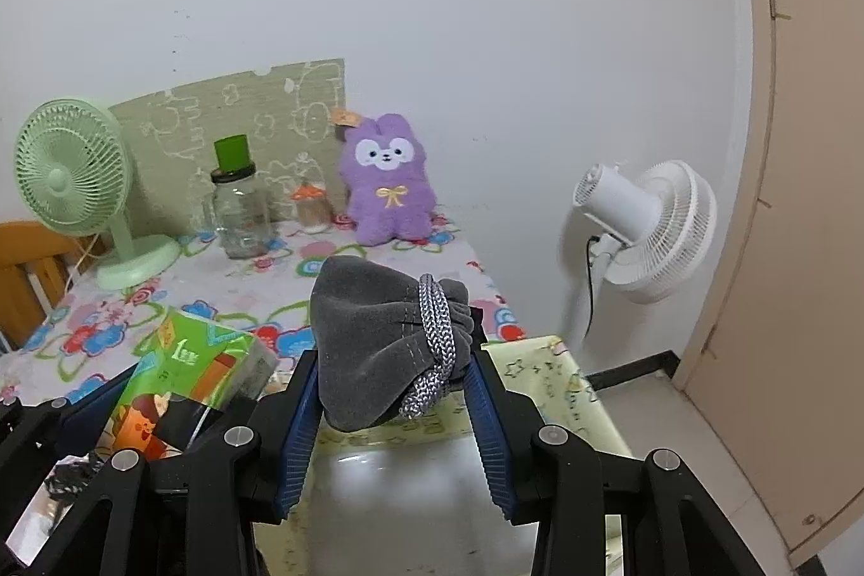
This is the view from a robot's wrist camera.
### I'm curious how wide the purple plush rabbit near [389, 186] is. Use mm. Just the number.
125

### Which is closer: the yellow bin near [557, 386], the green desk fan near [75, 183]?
yellow bin

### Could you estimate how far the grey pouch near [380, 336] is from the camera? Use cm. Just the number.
11.4

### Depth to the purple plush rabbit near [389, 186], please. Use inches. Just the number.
22.7

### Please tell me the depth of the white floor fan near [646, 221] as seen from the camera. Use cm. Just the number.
58.9

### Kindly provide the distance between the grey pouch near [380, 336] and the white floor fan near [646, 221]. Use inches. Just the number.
26.1

